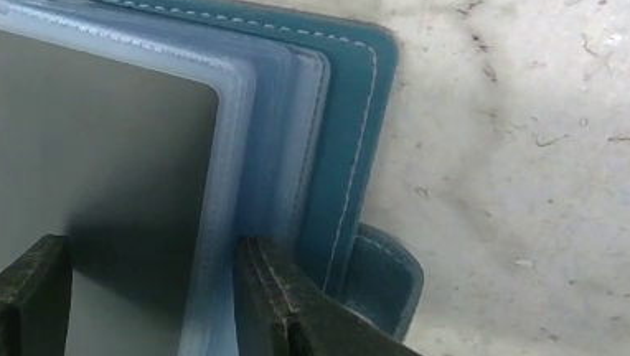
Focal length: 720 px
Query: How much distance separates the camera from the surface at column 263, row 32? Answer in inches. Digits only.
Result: 5.2
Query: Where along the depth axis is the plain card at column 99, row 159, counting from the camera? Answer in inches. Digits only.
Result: 5.4
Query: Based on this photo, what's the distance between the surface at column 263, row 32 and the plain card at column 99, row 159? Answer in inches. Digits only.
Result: 1.6
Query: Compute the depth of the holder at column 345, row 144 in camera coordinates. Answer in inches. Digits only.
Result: 5.5
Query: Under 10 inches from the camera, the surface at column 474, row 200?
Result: Yes.
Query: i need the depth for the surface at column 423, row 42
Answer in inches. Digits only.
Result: 5.3
